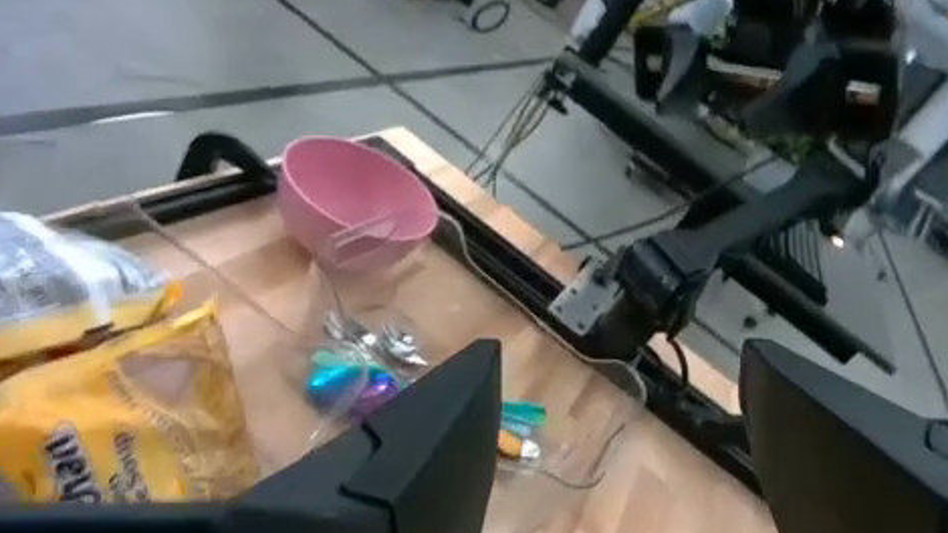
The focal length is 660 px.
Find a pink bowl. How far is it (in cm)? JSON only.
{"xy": [356, 204], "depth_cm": 65.6}
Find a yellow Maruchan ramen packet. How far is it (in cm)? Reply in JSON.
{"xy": [113, 424], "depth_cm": 29.4}
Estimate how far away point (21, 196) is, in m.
1.545
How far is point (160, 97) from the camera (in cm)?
214.7
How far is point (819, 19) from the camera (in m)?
0.449
